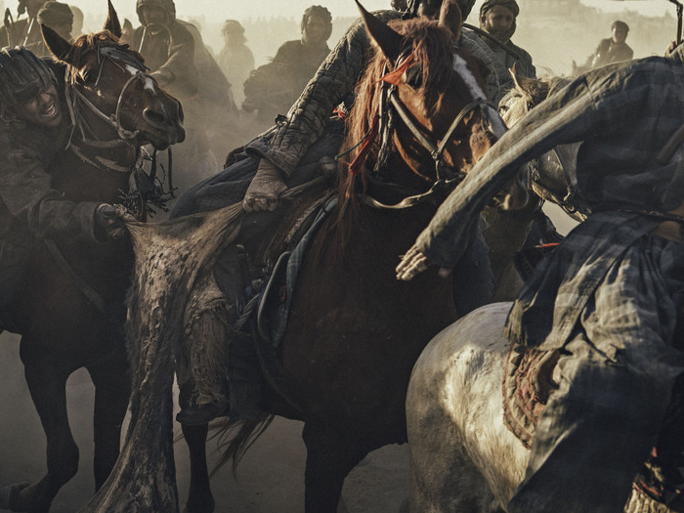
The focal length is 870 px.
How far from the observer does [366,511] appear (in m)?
6.41

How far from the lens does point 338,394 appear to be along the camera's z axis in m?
4.11

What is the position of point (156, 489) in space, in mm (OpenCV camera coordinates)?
(-894, 1121, 4151)

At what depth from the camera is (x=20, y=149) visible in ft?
15.9

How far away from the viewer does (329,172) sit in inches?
179

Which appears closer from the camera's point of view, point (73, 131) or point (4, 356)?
point (73, 131)

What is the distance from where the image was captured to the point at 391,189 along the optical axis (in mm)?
3858

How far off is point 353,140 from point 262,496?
3.50 metres

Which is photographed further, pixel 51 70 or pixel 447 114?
pixel 51 70

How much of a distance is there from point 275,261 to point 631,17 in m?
53.6

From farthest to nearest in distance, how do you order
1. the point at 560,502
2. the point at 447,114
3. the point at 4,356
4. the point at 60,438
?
the point at 4,356 → the point at 60,438 → the point at 447,114 → the point at 560,502

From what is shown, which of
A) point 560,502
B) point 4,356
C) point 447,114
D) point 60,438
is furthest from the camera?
point 4,356

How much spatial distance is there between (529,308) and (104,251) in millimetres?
2931

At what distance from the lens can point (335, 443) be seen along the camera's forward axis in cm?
418

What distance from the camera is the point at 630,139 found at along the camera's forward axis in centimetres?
286

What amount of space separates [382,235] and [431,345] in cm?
59

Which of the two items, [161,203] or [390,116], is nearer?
[390,116]

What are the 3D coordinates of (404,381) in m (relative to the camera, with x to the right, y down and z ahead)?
(0.29, 0.59, 4.11)

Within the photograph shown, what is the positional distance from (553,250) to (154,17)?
363 inches

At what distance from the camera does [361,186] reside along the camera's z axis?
399 centimetres

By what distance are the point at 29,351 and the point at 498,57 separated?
403 cm

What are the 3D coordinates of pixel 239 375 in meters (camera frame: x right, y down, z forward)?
(-0.53, 0.61, 4.46)

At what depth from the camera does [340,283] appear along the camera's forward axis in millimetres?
4107
